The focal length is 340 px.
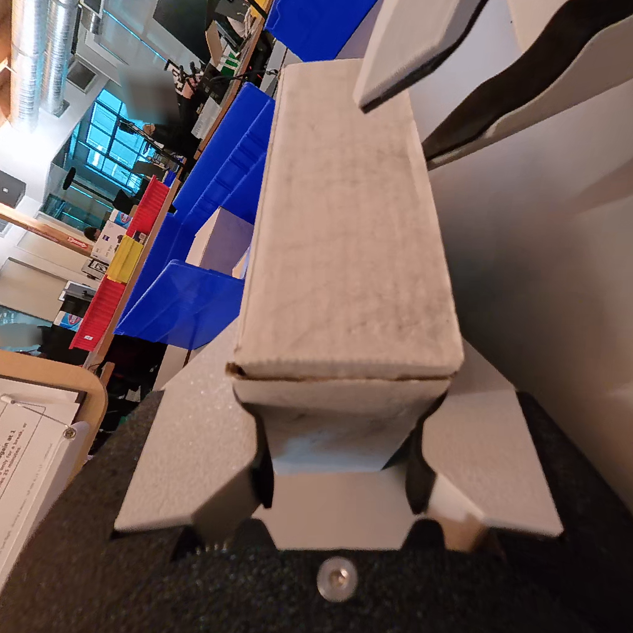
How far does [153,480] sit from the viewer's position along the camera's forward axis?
6.7 cm

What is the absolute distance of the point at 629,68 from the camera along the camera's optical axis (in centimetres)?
8.8

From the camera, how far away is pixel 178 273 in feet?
0.94

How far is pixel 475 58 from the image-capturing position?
24.3 cm

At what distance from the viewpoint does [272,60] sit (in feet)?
4.00

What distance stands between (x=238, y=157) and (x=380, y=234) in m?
0.39

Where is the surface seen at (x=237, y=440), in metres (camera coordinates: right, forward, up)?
(-0.018, 0.076, -0.029)

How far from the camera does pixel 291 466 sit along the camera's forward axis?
129mm

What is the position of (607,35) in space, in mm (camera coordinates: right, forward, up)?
(69, 82, 66)

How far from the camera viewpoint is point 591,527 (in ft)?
0.18

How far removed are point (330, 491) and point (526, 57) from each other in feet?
0.64

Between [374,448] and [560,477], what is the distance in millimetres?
62

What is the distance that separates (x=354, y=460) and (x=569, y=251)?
120 mm

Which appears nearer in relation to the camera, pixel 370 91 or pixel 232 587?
pixel 232 587

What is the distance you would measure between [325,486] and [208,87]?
3.91 m

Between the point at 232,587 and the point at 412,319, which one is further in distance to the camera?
the point at 412,319

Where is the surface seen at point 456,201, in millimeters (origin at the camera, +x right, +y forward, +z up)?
(82, 197, 66)

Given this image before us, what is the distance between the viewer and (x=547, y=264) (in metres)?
0.14

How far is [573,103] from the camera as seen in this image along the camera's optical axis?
0.10 meters

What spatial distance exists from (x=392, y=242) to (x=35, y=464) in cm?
46.2

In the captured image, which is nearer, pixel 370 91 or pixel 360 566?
pixel 360 566
